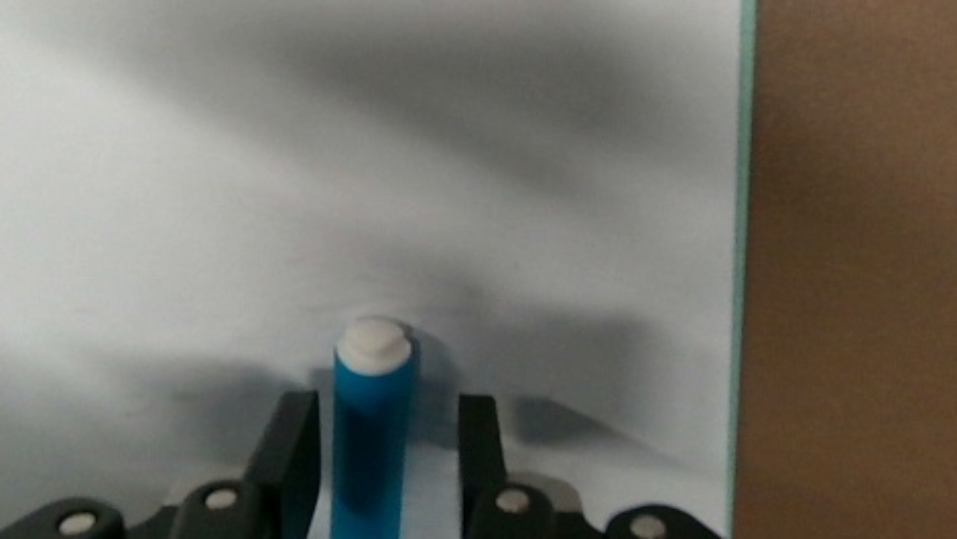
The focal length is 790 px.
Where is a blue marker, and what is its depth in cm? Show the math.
Pixel: (372, 352)
Opposite edges: (333, 478), (400, 483)
Span in the image = √((400 − 333)² + (483 − 478)²) = 67 px
Real span ≈ 1.4 cm
Distance from the camera = focal length × real span / span in the image = 790 × 1.4 / 67 = 16.5 cm
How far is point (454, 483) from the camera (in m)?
0.175
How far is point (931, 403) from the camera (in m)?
0.166
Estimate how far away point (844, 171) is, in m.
0.154
